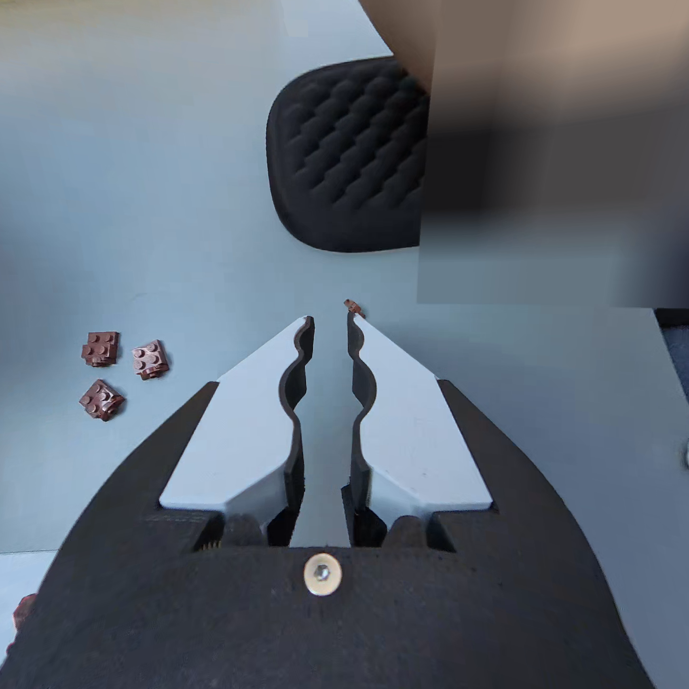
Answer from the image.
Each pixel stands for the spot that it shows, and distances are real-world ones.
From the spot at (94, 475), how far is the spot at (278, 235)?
roughly 173 mm

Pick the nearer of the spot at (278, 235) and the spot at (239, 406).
the spot at (239, 406)

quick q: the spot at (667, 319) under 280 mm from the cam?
yes

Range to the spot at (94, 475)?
roughly 173 mm

